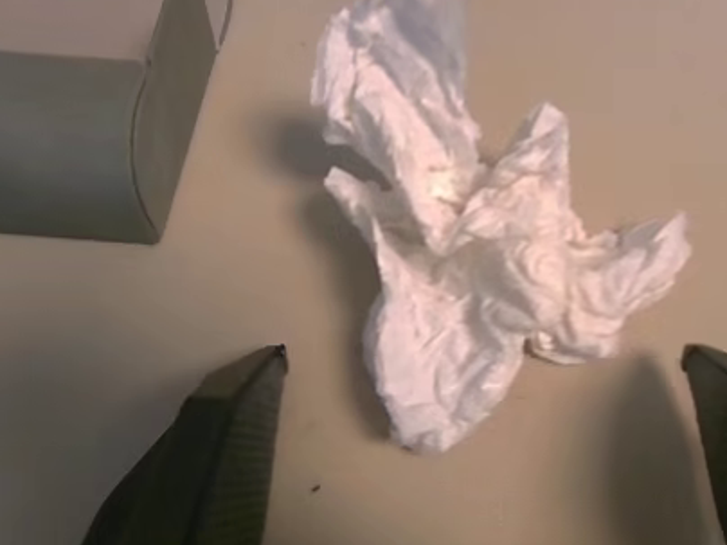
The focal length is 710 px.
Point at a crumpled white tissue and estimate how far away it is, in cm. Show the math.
Pixel: (472, 268)
Edges: (353, 4), (559, 363)
Apparent size = √((559 − 353)² + (363 − 4)²) = 414 px
Actual size ≈ 7.4 cm
Depth = focal length × actual size ÷ apparent size = 710 × 7.4 ÷ 414 = 12.7 cm
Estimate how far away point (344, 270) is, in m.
0.144
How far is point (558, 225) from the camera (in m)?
0.127
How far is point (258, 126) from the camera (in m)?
0.162
